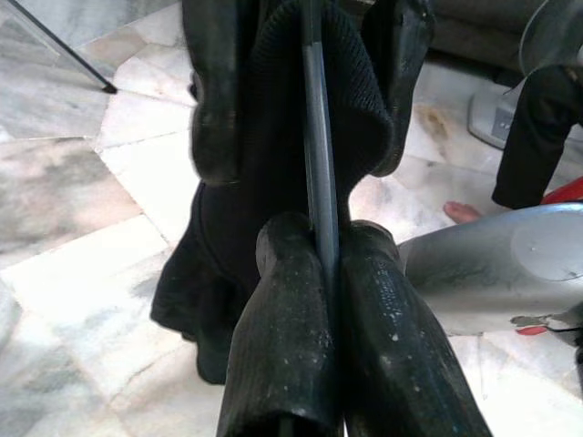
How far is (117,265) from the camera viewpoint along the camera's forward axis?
2.753 ft

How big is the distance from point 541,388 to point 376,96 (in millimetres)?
1030

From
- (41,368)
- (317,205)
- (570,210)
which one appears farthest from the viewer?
(41,368)

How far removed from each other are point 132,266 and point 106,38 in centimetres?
80.6

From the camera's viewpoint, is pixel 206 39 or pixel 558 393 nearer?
pixel 206 39

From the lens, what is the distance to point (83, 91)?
106.0 cm

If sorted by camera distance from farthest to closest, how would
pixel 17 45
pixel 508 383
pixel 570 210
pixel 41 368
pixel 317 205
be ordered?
1. pixel 17 45
2. pixel 508 383
3. pixel 41 368
4. pixel 570 210
5. pixel 317 205

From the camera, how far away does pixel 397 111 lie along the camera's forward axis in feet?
0.329

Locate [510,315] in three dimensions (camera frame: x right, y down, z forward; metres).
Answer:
(0.152, 0.069, 0.259)

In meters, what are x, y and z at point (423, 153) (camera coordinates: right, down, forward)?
(0.405, -0.205, 1.161)

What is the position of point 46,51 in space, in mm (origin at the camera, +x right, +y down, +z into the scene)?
(-754, -506, 1110)

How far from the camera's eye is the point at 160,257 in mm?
867

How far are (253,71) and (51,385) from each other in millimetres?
845

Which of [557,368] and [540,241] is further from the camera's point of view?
[557,368]

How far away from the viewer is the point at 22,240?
828mm

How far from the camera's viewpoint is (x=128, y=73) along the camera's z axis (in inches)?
44.39

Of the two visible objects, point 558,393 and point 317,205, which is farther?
point 558,393

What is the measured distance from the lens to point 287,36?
0.088 metres

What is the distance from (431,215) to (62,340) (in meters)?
0.947

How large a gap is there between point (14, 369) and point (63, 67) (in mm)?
845

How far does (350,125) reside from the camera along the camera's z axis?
9.2 cm

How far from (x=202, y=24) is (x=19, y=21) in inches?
57.70

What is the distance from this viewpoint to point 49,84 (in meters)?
1.050
